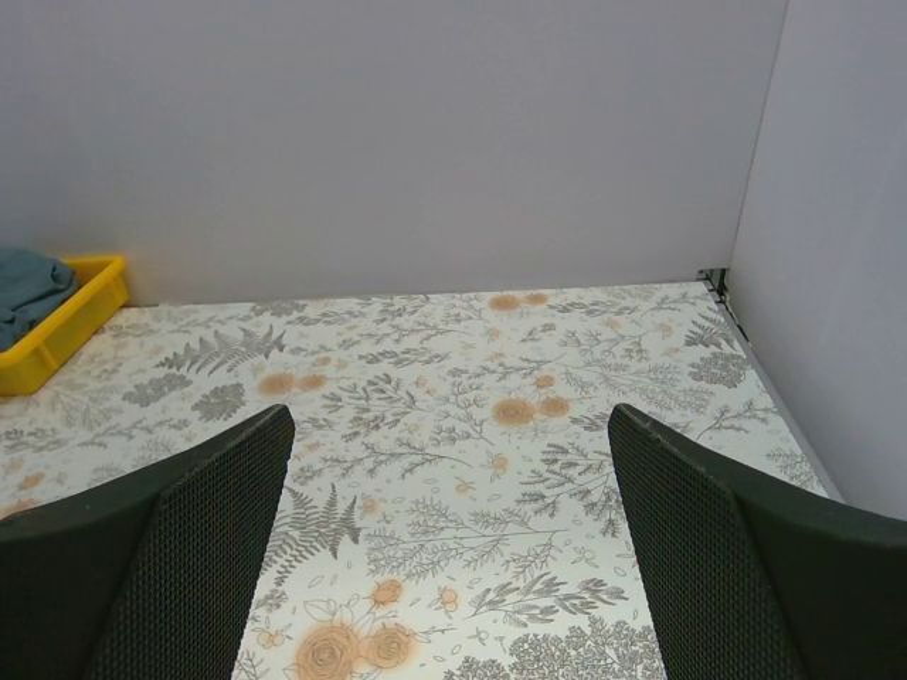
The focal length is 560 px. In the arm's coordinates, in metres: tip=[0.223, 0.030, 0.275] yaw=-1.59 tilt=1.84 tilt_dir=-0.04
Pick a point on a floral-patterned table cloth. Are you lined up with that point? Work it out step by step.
Floral-patterned table cloth: pixel (451, 544)
Going straight down, the gripper lands: below the picture
Offset right in the picture ~ -0.028 m
Offset up in the picture ~ 0.151 m
Picture right, in the arm's axes = (cos(yaw), sin(yaw)) = (cos(-1.59), sin(-1.59)) = (-0.019, -1.000)
Picture up, in the arm's axes = (-sin(yaw), cos(yaw)) = (1.000, -0.019)
Move = offset right * picture right + offset up * picture up = -0.028 * (-0.019, -1.000) + 0.151 * (1.000, -0.019) = (0.152, 0.025) m
Target = tip + move = (0.223, 0.030) + (0.152, 0.025) = (0.375, 0.055) m
Length of the move = sqrt(0.152**2 + 0.025**2) = 0.154 m
Lined up (within 0.02 m)? 0.154 >= 0.02, so no
